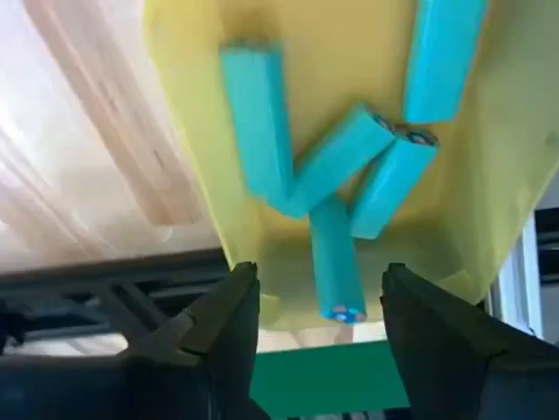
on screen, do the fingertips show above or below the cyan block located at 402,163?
In the image, the fingertips are below the cyan block located at 402,163.

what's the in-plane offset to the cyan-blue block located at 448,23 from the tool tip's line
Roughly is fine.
You'd go 53 millimetres right and 75 millimetres up.

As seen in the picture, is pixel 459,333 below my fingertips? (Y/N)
Y.

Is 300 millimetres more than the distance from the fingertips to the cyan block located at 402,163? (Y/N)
Y.

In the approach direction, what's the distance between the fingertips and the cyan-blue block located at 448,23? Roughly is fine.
68 millimetres more.

